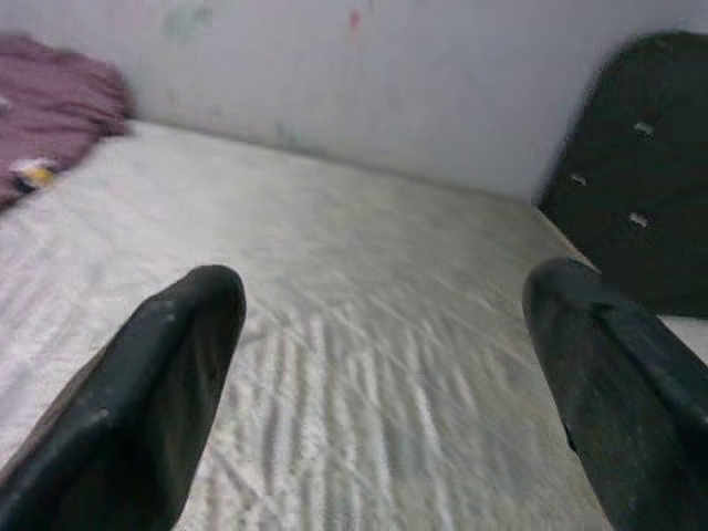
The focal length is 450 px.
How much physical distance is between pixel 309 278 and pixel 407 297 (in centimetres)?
18.1

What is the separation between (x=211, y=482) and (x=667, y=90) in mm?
1178

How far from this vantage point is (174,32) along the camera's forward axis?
1146 mm

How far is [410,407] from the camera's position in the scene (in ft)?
1.946

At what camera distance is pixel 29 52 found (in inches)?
42.95

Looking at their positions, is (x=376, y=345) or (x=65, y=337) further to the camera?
(x=376, y=345)

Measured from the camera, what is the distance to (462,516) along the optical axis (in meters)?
0.482

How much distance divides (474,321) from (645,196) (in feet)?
1.819

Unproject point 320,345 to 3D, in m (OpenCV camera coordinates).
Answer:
(-0.054, 0.116, 0.652)

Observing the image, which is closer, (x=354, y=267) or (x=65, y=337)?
(x=65, y=337)

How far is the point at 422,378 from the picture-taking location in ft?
2.119

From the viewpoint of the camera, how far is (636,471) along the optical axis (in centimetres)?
6.6

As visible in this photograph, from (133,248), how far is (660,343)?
31.23 inches

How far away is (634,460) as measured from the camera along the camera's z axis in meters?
0.067

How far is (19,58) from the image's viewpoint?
107.5 cm

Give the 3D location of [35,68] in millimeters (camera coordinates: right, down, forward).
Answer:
(-762, -469, 1065)

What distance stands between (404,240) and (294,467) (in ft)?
2.000

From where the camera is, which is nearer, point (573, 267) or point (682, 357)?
point (682, 357)

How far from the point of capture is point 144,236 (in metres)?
0.776

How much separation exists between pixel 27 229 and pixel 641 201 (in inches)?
48.07

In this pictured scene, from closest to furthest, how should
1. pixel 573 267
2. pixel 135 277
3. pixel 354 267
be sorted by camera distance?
pixel 573 267 → pixel 135 277 → pixel 354 267

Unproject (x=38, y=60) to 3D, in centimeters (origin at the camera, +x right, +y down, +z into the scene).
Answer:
(-77.5, -49.8, 109.0)

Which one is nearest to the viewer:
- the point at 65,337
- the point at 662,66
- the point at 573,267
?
the point at 573,267
